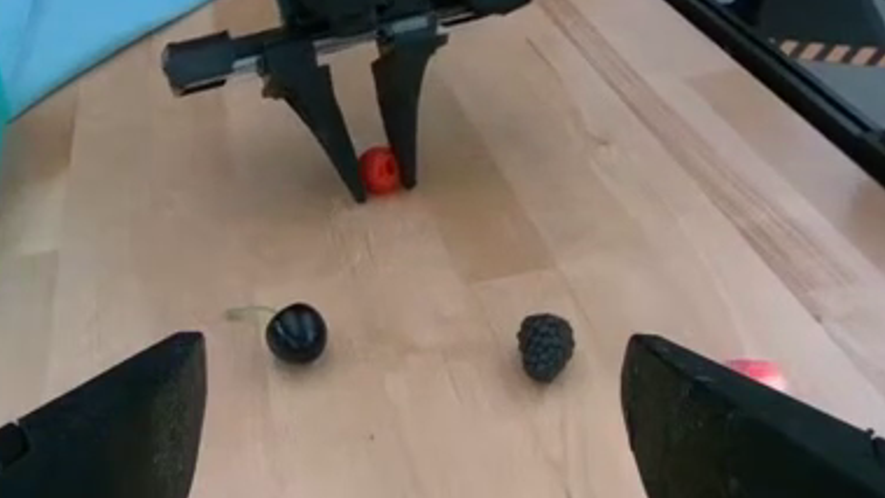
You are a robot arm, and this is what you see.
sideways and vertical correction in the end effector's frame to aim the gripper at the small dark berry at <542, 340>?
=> Right 6.6 cm, then down 8.4 cm
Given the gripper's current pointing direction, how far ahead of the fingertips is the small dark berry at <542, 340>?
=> 16.7 cm
